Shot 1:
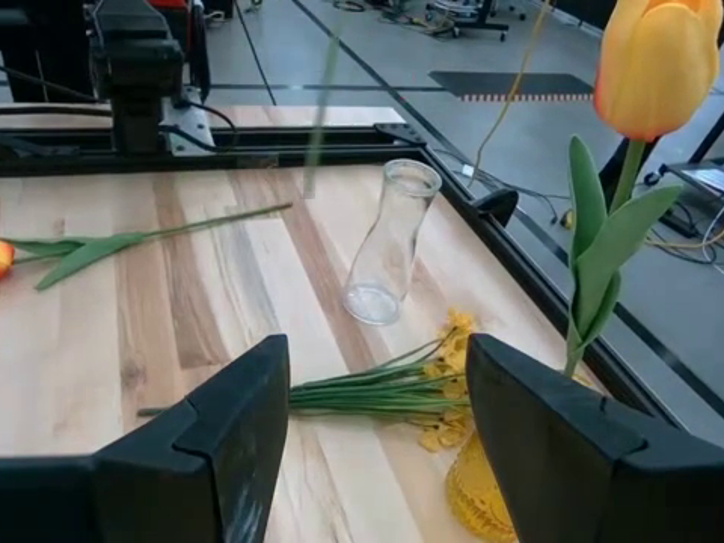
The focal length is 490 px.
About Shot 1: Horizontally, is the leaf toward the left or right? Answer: left
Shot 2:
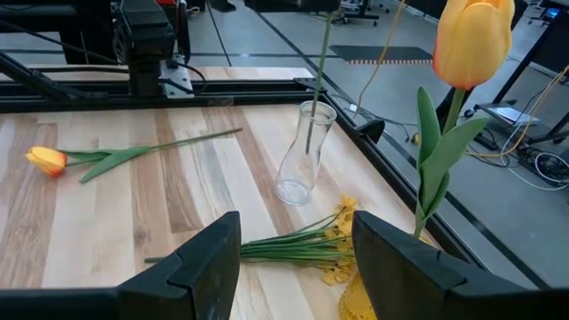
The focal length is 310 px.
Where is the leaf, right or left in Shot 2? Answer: left
